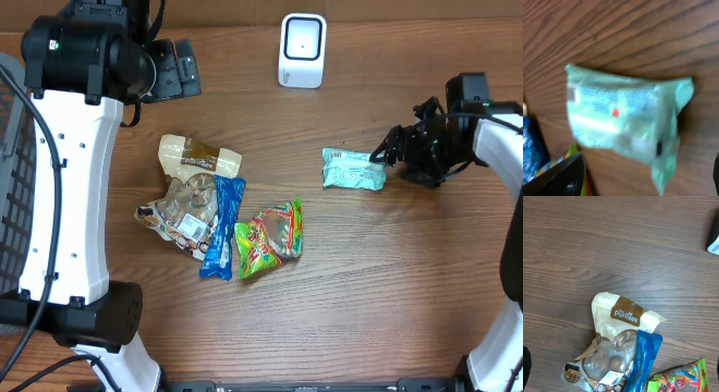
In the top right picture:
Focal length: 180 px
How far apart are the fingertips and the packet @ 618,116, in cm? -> Roughly 3.8 centimeters.
